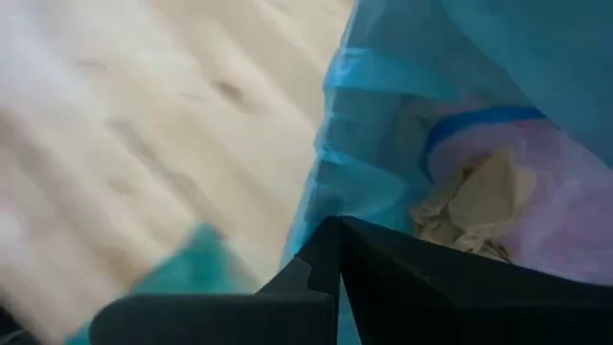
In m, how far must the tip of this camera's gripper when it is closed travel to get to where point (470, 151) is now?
0.211

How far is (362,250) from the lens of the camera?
0.253 feet

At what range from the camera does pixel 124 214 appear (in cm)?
41.0

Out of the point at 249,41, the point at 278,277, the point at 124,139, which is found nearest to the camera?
the point at 278,277

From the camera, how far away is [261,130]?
1.098 ft

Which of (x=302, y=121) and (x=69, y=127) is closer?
(x=302, y=121)

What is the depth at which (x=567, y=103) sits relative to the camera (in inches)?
9.68

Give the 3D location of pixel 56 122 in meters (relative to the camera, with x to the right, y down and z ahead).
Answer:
(-0.333, -0.069, 0.406)

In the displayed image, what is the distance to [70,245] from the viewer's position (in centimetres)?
45.2

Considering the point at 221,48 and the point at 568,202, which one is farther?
the point at 221,48

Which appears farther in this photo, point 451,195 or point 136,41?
point 136,41

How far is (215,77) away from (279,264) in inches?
8.75

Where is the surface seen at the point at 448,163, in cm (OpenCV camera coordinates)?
(12.6, -1.0, 27.5)

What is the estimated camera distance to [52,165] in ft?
1.394

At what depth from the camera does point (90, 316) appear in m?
0.469

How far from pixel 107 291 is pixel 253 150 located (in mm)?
331

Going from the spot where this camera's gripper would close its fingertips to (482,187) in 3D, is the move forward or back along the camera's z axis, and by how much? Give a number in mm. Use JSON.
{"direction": "forward", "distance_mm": 151}

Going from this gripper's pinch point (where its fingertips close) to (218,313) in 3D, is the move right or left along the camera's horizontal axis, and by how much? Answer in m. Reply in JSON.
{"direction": "left", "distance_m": 0.021}

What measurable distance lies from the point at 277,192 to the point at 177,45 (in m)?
0.195

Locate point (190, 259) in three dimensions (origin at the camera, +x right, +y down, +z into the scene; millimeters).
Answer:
(-149, 108, 393)

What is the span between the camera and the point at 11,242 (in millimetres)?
479

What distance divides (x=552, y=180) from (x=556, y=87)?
7.5cm

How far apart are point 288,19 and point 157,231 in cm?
30.2

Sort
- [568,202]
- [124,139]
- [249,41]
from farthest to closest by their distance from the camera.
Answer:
[124,139] > [249,41] > [568,202]

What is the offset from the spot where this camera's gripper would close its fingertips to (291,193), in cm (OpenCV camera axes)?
(-2.8, 0.2, 23.3)

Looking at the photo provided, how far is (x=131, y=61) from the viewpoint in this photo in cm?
35.8

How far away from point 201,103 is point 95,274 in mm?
319
